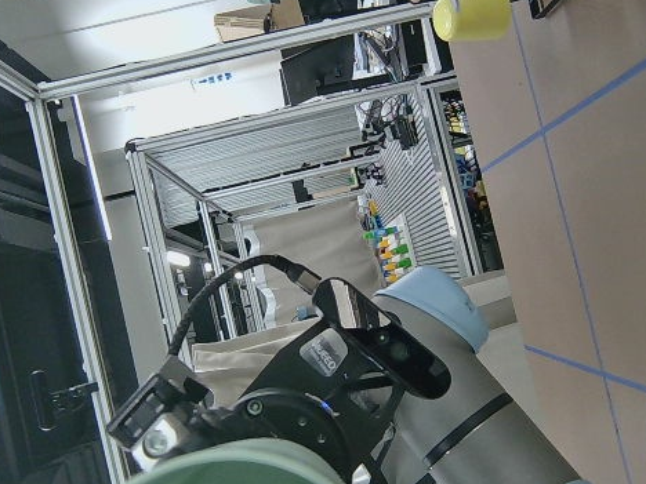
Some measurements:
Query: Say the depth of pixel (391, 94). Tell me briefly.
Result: Estimated at 82.4 inches.
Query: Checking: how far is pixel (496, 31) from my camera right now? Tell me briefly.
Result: Somewhere near 34.1 inches.
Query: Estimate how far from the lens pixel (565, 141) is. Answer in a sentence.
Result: It's 37.0 inches away.
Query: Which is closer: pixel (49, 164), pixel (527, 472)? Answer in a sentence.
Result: The closer one is pixel (527, 472).
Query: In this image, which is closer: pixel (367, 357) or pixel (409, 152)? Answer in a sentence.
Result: Pixel (367, 357) is closer.
